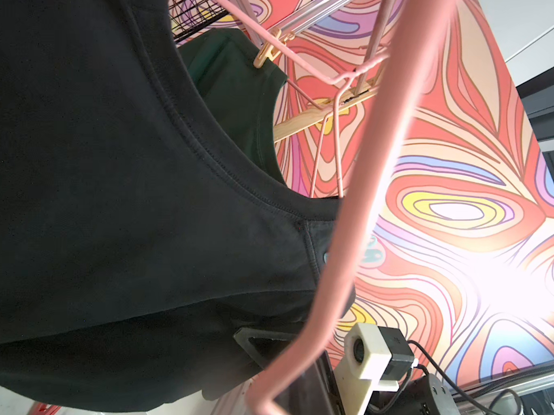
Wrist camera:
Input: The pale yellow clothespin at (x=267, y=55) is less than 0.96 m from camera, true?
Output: Yes.
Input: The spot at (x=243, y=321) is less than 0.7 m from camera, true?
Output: Yes.
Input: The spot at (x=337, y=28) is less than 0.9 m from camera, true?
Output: Yes.
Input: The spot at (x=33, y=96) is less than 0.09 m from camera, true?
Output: No.
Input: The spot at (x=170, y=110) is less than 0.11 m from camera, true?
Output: No.
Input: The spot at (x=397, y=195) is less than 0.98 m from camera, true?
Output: Yes.
